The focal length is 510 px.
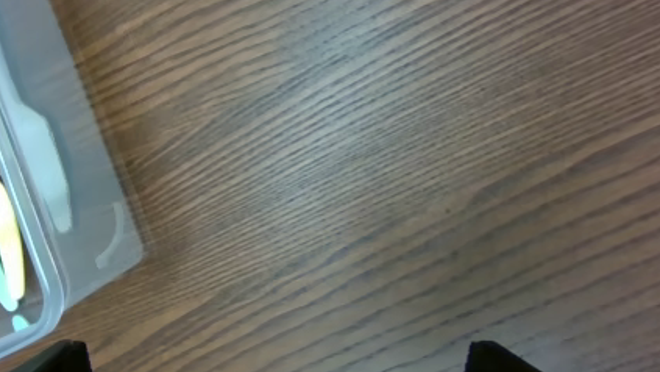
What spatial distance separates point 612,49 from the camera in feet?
0.820

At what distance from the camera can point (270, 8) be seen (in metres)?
0.268

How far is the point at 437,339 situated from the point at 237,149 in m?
0.146

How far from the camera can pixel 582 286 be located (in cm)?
26.0

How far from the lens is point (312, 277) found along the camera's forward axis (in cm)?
27.8

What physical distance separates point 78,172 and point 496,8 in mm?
243

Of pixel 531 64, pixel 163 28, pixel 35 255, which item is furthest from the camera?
pixel 163 28

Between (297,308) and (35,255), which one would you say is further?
(297,308)

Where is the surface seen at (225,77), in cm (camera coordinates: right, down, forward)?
(-5.8, -6.0, 27.5)

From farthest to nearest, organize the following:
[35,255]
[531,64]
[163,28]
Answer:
[163,28]
[531,64]
[35,255]

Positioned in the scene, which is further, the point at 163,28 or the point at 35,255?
the point at 163,28

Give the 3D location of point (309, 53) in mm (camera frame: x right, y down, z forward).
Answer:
(-11, -70, 268)

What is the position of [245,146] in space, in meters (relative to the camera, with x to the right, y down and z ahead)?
(-0.047, -0.022, 0.277)

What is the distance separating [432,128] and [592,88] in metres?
0.074

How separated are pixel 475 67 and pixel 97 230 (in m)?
0.224

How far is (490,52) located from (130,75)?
19.5 cm

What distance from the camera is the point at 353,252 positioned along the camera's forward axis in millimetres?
274

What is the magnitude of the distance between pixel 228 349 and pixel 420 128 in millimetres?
163

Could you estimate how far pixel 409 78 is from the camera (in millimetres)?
263

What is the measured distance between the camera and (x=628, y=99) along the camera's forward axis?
25.1cm

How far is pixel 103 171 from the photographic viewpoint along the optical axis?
0.284m

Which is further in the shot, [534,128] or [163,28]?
[163,28]

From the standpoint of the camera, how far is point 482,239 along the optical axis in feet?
0.868
